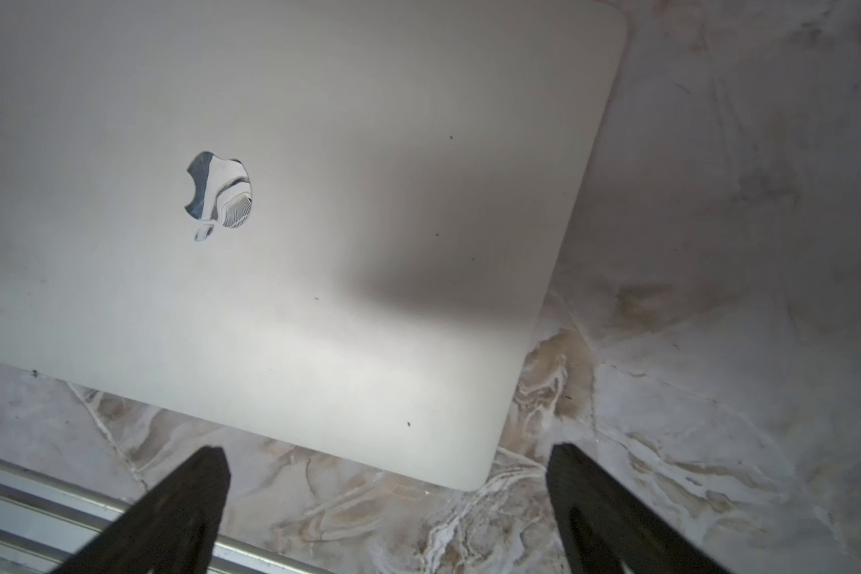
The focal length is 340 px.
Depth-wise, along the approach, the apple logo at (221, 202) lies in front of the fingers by 10 centimetres.
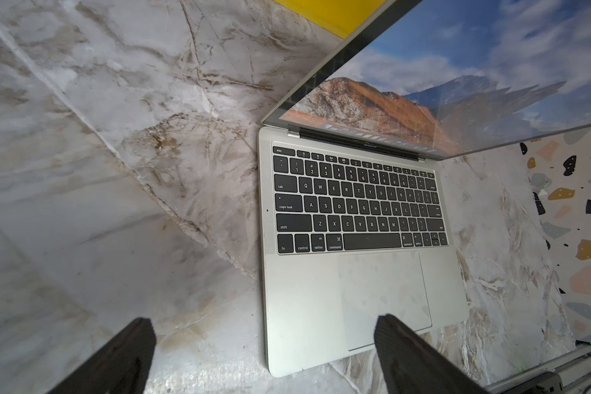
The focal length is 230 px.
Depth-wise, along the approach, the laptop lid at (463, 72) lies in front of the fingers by 12 centimetres.
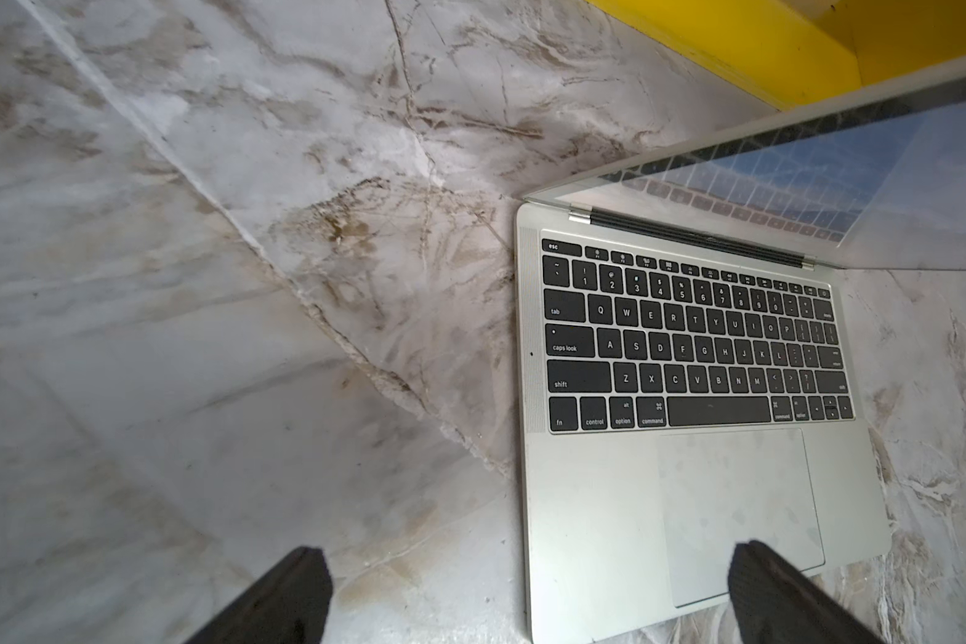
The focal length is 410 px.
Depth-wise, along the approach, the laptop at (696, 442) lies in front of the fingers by 14 centimetres.
